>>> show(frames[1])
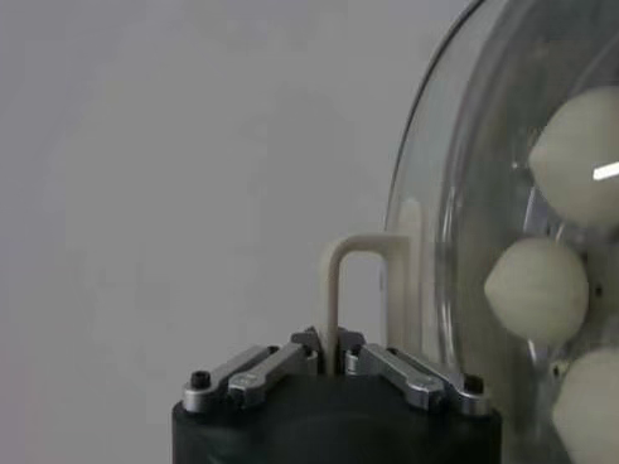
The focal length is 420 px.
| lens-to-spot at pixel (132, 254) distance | 52.8 cm. |
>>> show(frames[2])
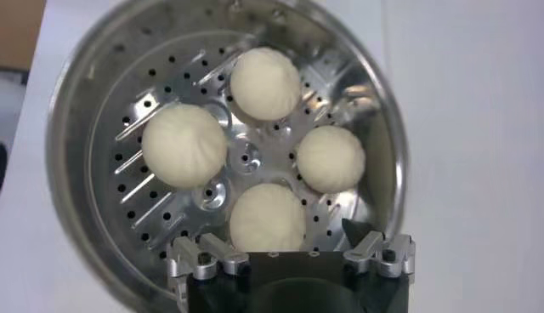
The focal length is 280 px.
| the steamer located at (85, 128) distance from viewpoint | 22.8 cm. |
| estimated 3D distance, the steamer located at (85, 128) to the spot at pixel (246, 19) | 18.8 cm. |
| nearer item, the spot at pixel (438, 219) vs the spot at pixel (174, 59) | The spot at pixel (174, 59). |
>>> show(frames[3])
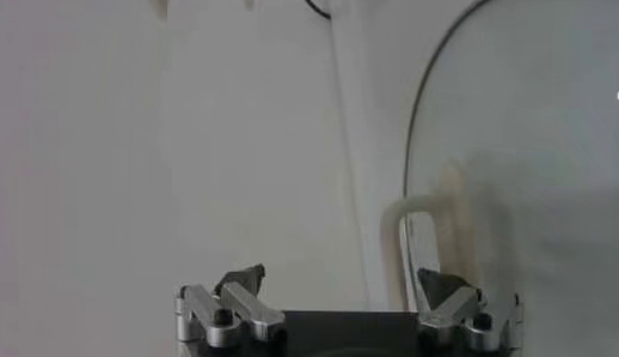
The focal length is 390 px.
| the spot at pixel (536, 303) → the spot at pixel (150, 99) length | 50.3 cm. |
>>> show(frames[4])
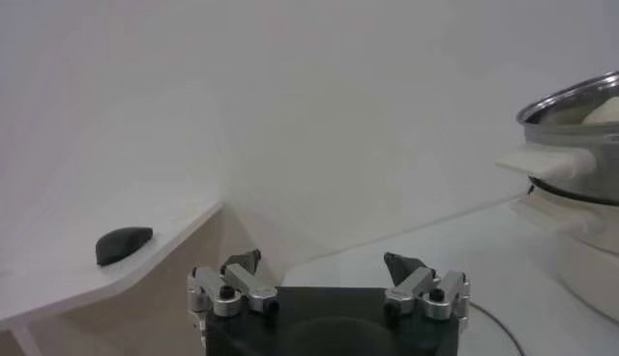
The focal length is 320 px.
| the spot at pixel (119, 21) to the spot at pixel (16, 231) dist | 56.4 cm. |
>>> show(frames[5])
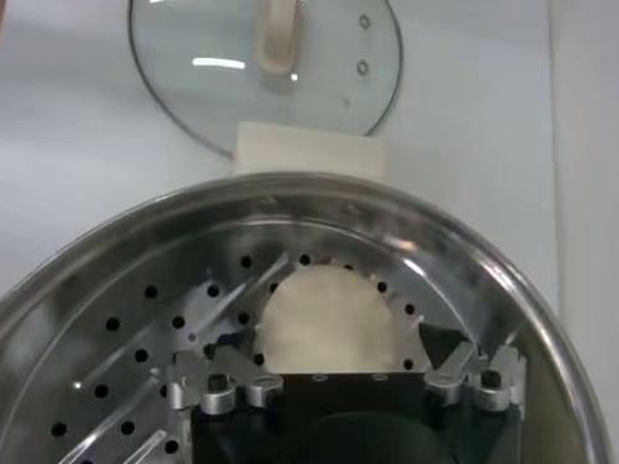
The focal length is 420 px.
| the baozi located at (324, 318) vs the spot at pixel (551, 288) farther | The spot at pixel (551, 288). |
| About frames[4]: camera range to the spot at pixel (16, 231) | 75.6 cm. |
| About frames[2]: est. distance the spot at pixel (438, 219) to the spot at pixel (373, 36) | 38.1 cm. |
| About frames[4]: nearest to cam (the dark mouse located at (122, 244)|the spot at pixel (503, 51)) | The dark mouse located at (122, 244). |
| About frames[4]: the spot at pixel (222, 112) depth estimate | 64.5 cm. |
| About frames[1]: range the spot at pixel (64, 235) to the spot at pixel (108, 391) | 20.6 cm. |
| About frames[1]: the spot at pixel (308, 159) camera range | 55.7 cm. |
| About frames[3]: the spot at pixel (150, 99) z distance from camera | 53.6 cm. |
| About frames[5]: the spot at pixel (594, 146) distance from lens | 46.7 cm. |
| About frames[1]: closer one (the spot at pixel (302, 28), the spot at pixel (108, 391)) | The spot at pixel (108, 391). |
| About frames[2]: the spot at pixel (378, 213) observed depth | 28.1 cm. |
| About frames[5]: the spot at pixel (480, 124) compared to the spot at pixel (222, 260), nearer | The spot at pixel (222, 260). |
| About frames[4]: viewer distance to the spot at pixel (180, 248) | 74.2 cm. |
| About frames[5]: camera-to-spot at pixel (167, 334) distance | 25.0 cm. |
